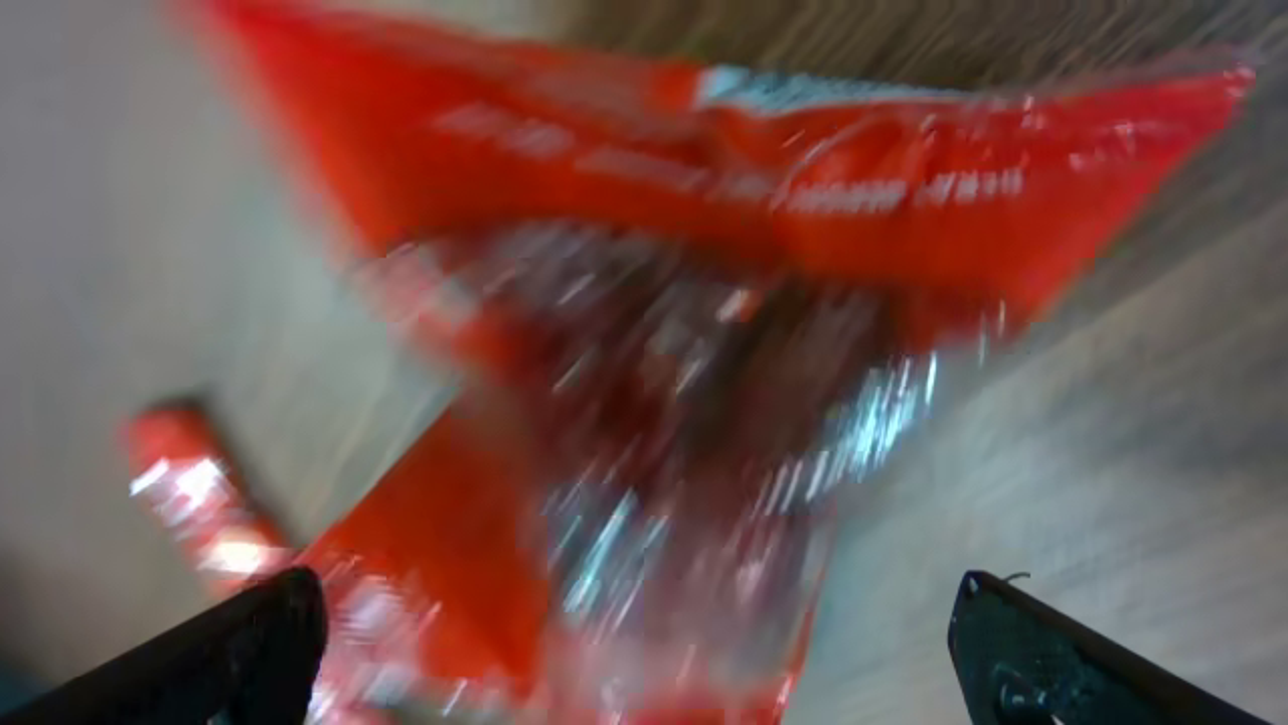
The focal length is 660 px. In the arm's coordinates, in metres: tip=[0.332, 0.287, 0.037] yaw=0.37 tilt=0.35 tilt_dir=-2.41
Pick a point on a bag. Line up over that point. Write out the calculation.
Bag: at (665, 363)
Going straight down, the gripper lands at: (702, 444)
Offset right in the image ≈ -0.007 m
Offset up in the image ≈ 0.017 m
Image right, in the arm's axes = (cos(yaw), sin(yaw)) = (cos(0.37), sin(0.37)) = (0.932, 0.362)
Image up, in the arm's axes = (-sin(yaw), cos(yaw)) = (-0.362, 0.932)
Move = offset right × image right + offset up × image up = -0.007 × (0.932, 0.362) + 0.017 × (-0.362, 0.932) = (-0.013, 0.013) m
New position = tip + move = (0.332, 0.287) + (-0.013, 0.013) = (0.319, 0.300) m
Distance to move = √((-0.013)² + 0.013²) = 0.018 m
Lined up before the move (within 0.02 m)? 0.018 < 0.02, so yes
